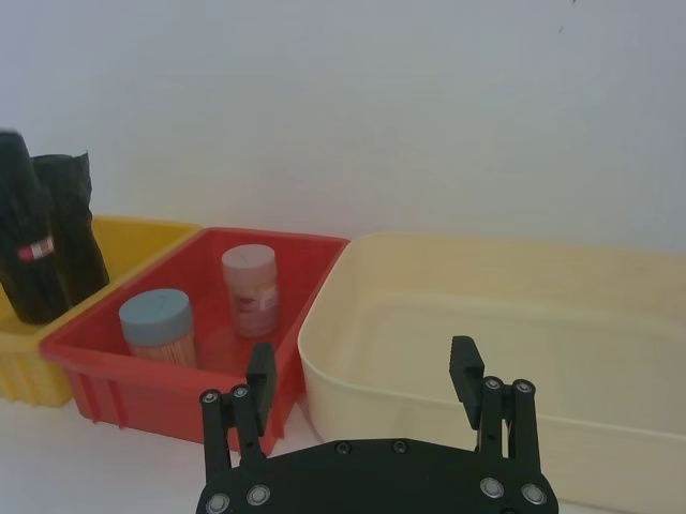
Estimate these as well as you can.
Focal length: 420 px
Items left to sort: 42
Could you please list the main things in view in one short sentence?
In view are a yellow bin holding dark items, a red bin holding two lidded containers, an empty cream bin and a black gripper.
Give me the range from the camera to the surface at [560, 303]. Report lengths in cm.
About 44.2 cm.
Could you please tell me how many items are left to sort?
There are 42 items left to sort.
How far does the red-and-white sticker @ [35, 248] lie from the point of view of this shot, in cm?
The red-and-white sticker @ [35, 248] sits about 34.2 cm away.
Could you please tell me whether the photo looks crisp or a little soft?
The photo looks a little soft and hazy, without crisp detail.
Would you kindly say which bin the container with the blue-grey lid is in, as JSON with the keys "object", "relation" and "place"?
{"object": "container with the blue-grey lid", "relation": "in", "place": "red bin"}
